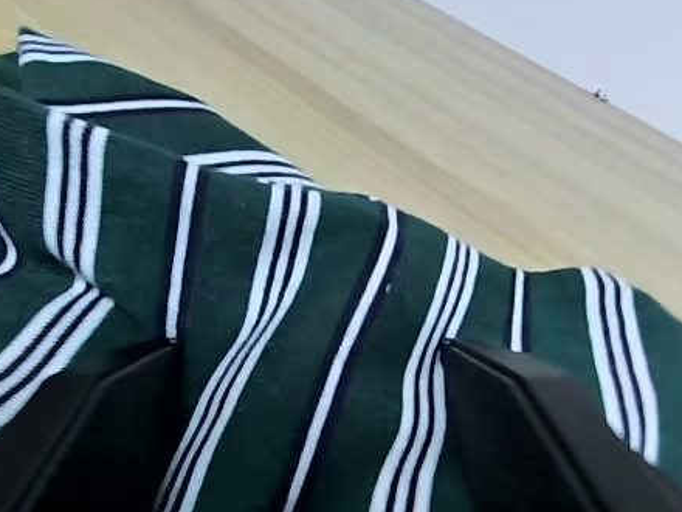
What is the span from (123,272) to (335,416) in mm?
56

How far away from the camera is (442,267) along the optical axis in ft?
0.414

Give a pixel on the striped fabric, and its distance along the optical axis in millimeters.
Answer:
[281,261], 106 millimeters

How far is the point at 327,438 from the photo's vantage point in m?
0.087

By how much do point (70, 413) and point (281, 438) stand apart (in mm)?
39

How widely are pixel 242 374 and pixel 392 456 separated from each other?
0.034m

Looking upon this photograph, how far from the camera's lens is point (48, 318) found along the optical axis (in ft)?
0.306

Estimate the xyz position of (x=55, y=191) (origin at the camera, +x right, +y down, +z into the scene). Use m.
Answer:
(-0.063, -0.014, 0.103)

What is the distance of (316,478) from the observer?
0.082 meters

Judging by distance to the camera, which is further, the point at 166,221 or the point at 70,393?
the point at 166,221

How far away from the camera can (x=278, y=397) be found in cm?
9.1

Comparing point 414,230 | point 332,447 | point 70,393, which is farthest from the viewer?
point 414,230

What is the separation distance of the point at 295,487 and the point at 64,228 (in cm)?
7.5

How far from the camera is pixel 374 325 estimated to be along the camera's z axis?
10.6 centimetres

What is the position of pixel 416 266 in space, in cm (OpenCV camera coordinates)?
(1.9, 0.3, 12.2)

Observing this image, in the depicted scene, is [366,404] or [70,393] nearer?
[70,393]

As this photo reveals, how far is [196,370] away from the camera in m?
0.093

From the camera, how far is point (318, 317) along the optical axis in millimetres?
103
